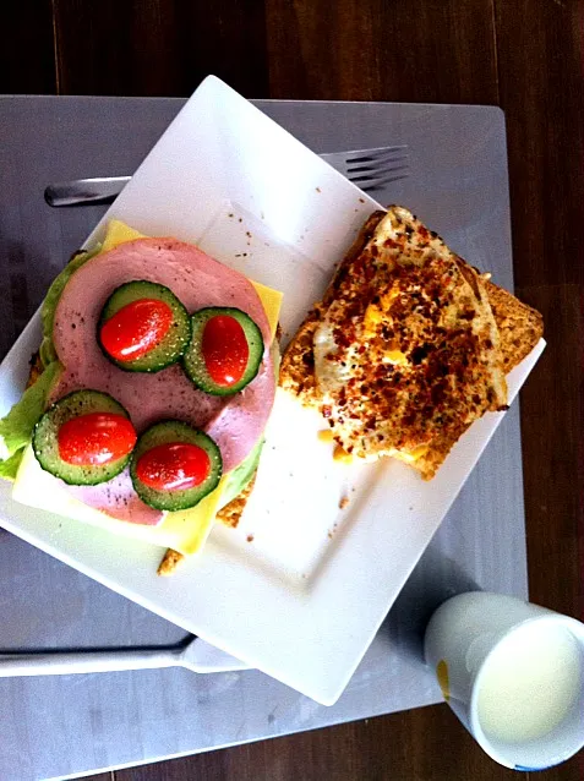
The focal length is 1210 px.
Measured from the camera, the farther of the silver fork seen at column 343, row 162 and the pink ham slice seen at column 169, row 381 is the silver fork.
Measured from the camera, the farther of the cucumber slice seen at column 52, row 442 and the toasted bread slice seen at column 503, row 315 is the toasted bread slice.
